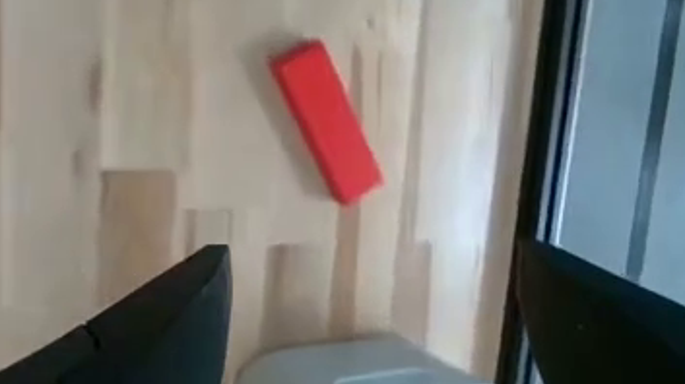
[request] Do you know how wide the red block is, in cm?
[reply] Just about 3 centimeters.
[request] For this image, determine the depth of the red block. I need it in cm.
[reply] It's roughly 33 centimeters from the lens.
[request] How long is the red block, in cm?
[reply] I make the red block about 9 centimeters.
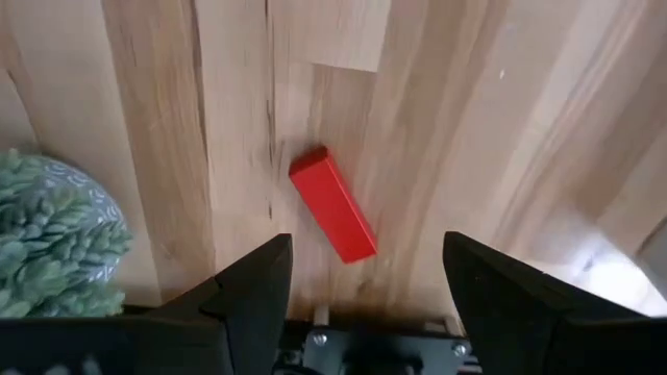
[request] For this image, determine the depth of the red bar. I need it in cm.
[reply] It's roughly 19 centimeters from the lens.
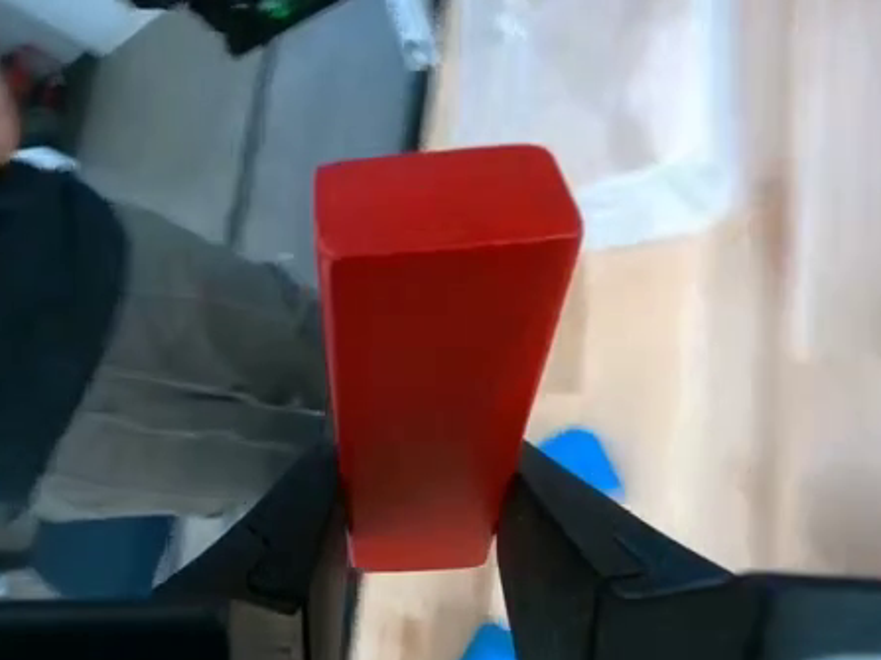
[request] For this image, determine the depth of the red bar block at pixel (448, 225). I need it in cm.
[reply] It's roughly 6 centimeters from the lens.
